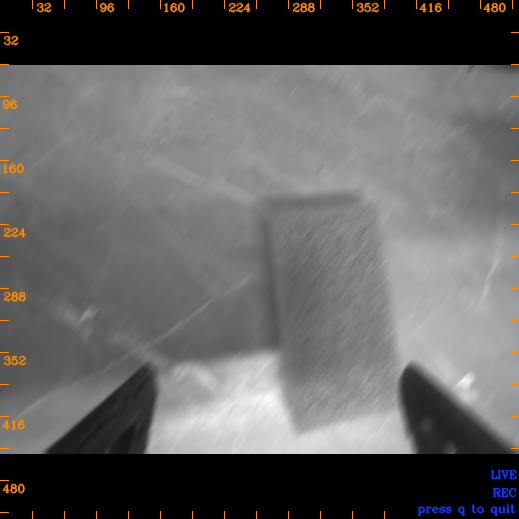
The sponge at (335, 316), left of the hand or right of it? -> right
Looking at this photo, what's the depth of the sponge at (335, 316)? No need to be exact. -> roughly 147 millimetres
